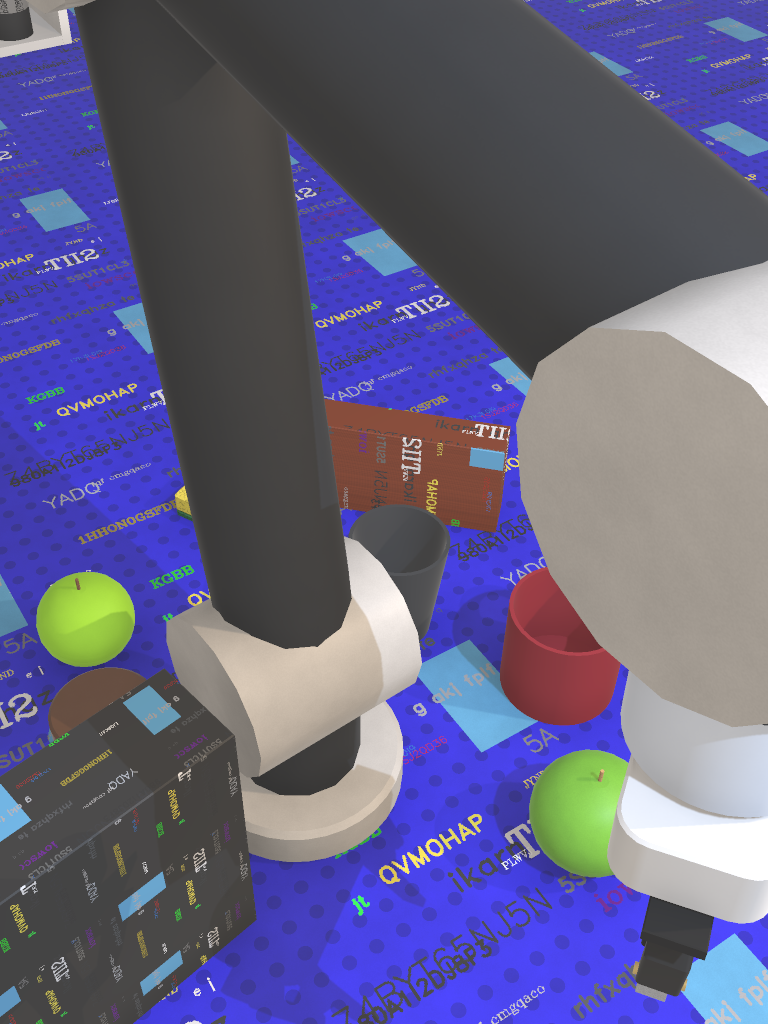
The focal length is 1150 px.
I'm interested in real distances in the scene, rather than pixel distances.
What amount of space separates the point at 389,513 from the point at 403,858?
25.7 cm

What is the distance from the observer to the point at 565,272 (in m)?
0.313

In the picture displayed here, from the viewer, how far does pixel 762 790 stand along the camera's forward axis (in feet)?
1.189

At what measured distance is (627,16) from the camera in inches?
74.18

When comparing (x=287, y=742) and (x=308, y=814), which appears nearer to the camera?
(x=287, y=742)

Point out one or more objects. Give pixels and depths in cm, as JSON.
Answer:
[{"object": "mug", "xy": [548, 670], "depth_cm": 80.7}]

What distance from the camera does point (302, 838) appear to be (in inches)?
29.04

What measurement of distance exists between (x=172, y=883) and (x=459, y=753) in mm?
262

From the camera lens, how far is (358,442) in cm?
95.5

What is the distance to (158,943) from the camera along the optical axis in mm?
652

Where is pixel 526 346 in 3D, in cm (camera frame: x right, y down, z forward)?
(4.1, -4.8, 33.4)

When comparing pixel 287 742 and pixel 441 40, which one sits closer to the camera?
pixel 441 40

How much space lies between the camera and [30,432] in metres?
1.079

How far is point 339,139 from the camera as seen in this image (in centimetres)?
36.6

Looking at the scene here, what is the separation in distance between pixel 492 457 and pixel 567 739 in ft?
0.776

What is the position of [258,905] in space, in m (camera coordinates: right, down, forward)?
(-0.081, 0.252, 0.737)

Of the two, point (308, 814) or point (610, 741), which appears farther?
point (610, 741)

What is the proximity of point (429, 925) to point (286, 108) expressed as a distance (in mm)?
529
